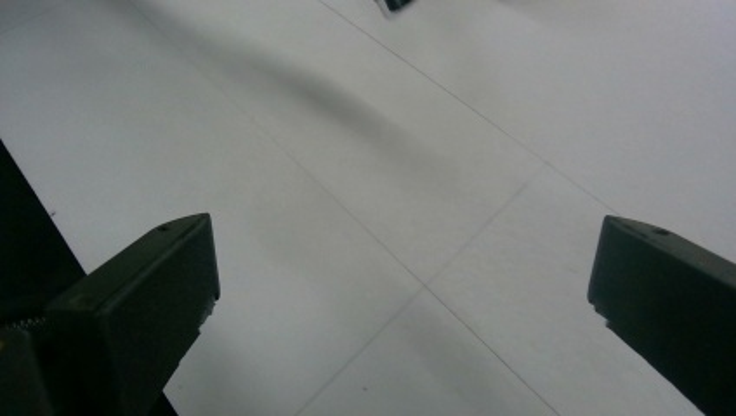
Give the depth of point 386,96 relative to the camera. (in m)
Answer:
about 0.217 metres
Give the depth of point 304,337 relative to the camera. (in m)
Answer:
about 0.162 metres
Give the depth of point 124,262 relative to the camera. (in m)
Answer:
about 0.069 metres
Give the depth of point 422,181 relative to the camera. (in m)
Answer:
about 0.193 metres
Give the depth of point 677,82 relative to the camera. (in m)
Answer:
about 0.216 metres
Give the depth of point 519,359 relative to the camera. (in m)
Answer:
about 0.156 metres
